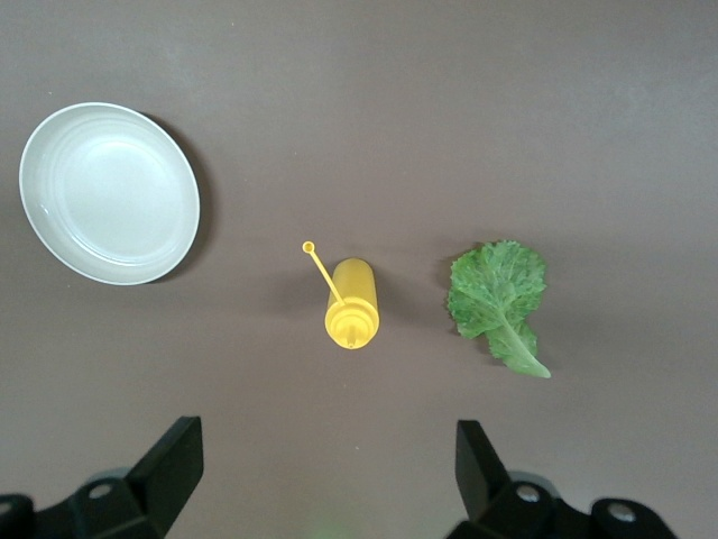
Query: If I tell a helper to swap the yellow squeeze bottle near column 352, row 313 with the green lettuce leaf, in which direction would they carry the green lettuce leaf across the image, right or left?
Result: Left
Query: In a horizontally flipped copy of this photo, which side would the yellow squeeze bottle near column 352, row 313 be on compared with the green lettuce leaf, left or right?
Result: Right
